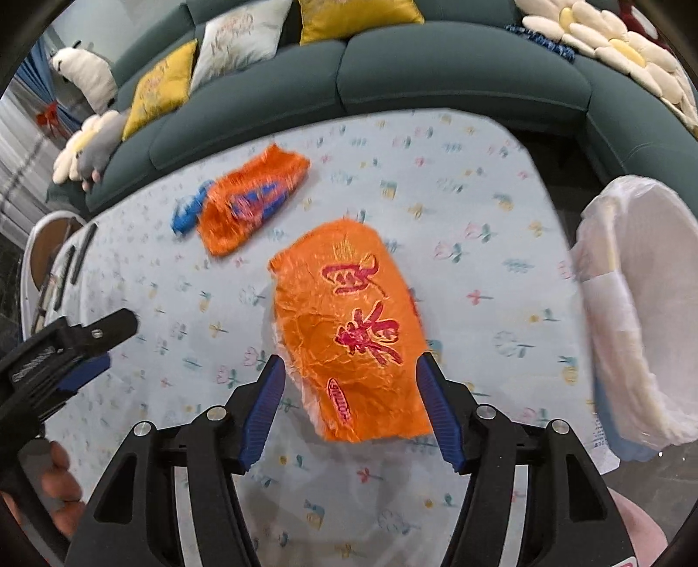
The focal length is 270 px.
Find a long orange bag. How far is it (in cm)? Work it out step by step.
Pixel: (347, 319)
Edges: (288, 355), (418, 316)
Span in pixels = √((418 − 288)² + (355 − 316)²) = 136 px
Actual span ≈ 7.7 cm
Distance = focal length × actual span / span in pixels = 270 × 7.7 / 136 = 15.3 cm
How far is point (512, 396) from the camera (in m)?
0.135
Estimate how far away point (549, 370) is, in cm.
13.3
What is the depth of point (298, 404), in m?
0.166
